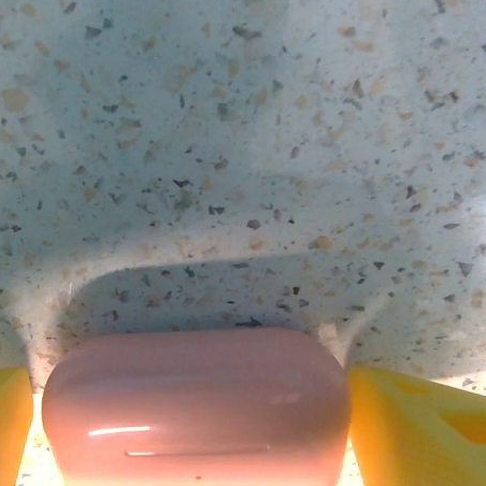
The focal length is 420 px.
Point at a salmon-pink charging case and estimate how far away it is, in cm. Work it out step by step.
Position in the image: (240, 405)
Edge pixels: (43, 406), (349, 406)
Span in pixels = 349 − 43 = 306 px
Real span ≈ 5.8 cm
Distance from the camera = focal length × real span / span in pixels = 420 × 5.8 / 306 = 8.0 cm
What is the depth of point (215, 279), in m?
0.085
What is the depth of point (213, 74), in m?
0.070
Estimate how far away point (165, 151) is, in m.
0.075
